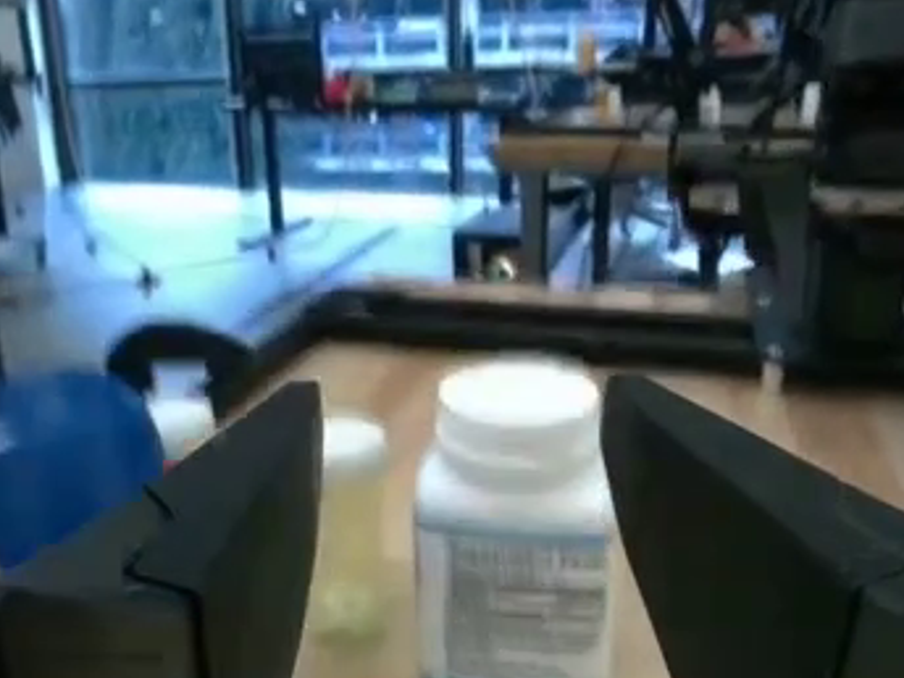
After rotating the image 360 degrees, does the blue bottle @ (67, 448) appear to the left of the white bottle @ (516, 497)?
Yes
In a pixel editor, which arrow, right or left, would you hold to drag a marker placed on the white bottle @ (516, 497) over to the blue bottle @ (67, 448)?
Left
